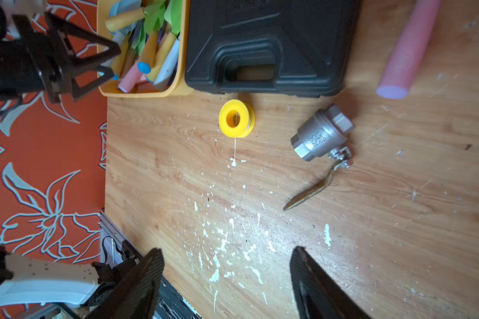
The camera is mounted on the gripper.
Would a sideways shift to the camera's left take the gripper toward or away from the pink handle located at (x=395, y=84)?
away from
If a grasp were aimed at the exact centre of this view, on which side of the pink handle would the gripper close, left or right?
left
